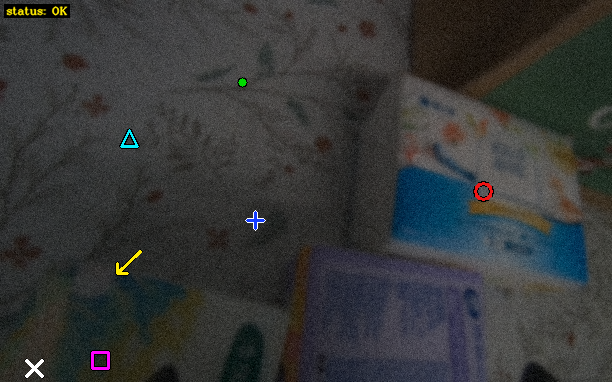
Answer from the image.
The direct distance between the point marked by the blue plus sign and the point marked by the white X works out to 0.109 m.
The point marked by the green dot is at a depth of 0.227 m.
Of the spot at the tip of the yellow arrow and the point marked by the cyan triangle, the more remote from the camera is the point marked by the cyan triangle.
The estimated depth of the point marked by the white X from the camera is 0.116 m.
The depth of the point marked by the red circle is 0.169 m.
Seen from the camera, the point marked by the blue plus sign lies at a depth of 0.204 m.
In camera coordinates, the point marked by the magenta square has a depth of 0.119 m.
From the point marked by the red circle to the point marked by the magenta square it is 0.174 m.
